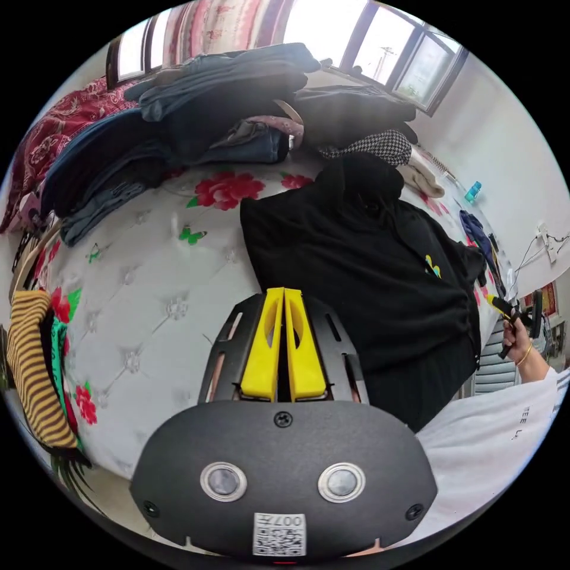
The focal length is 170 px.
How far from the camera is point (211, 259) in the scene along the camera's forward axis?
11.11 inches

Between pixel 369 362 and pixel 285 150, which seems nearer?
pixel 369 362

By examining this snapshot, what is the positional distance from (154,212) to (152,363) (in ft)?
1.107

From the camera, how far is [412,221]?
41.5 centimetres

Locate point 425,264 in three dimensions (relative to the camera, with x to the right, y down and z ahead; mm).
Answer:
(366, -67, 350)

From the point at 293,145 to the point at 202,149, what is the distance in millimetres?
275

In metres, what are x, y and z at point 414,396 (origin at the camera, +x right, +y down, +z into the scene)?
(0.249, 0.210, 0.227)

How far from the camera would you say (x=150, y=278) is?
0.249 meters

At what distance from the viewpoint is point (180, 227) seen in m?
0.295

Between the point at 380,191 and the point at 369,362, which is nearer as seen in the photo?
the point at 369,362

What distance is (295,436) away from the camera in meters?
0.042

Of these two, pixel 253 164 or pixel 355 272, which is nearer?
pixel 355 272

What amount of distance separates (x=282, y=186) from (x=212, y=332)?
374 millimetres

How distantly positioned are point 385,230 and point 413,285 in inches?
6.24

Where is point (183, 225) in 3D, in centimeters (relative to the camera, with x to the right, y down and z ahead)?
(-22.0, -13.7, 29.7)

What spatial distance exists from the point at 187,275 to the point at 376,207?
471mm

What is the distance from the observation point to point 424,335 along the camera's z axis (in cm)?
27.1

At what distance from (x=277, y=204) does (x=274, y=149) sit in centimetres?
14.6

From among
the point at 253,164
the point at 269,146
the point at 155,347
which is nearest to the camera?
the point at 155,347

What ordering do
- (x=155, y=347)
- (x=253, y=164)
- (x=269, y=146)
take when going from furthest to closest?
1. (x=253, y=164)
2. (x=269, y=146)
3. (x=155, y=347)

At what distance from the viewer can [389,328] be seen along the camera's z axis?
254 mm

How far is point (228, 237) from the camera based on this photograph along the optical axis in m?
0.303

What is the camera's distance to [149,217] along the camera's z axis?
0.292 metres
